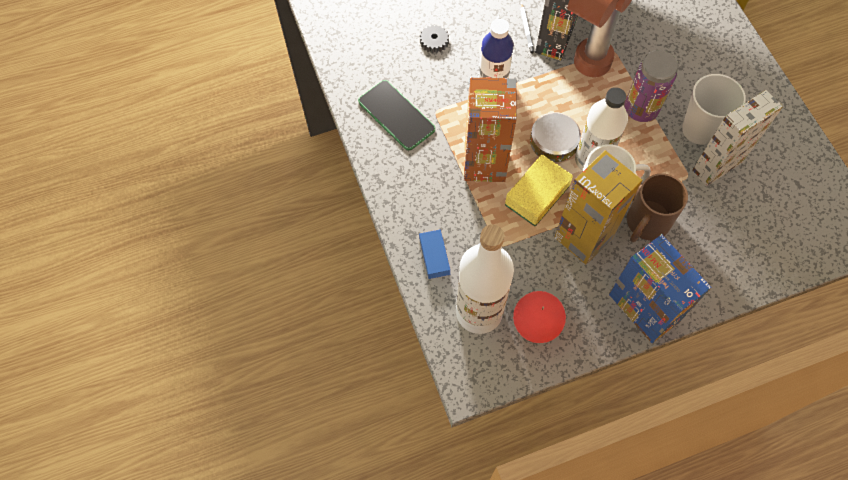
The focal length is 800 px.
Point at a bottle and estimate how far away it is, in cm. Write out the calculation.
Position in the image: (484, 282)
Opposite edges: (459, 275), (510, 282)
Size in pixels = sqrt((510 - 459)^2 + (282 - 275)^2) = 51 px
Actual size ≈ 7.0 cm
Depth = focal length * actual size / size in pixels = 800 * 7.0 / 51 = 109.8 cm
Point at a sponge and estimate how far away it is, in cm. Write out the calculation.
Position in the image: (538, 190)
Opposite edges: (518, 213), (558, 166)
Size in pixels = sqrt((558 - 518)^2 + (213 - 166)^2) = 62 px
Actual size ≈ 10.7 cm
Depth = focal length * actual size / size in pixels = 800 * 10.7 / 62 = 138.1 cm
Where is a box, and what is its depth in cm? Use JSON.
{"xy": [596, 206], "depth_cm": 116.3}
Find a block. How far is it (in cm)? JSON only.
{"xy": [434, 254], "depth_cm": 131.5}
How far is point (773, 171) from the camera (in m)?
1.398
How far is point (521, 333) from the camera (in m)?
1.242
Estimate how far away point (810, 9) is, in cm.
256.3
